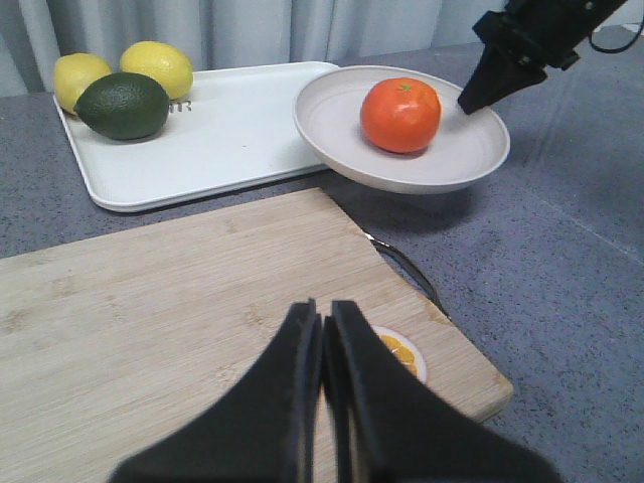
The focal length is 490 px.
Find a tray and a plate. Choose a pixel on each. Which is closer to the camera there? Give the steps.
Tray: at (228, 138), depth ~ 53.9 cm
Plate: at (468, 148), depth ~ 47.1 cm
Depths: 47.1 < 53.9
Closer: plate
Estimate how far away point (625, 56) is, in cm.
96.0
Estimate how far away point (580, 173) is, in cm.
55.8
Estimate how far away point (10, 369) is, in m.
0.27
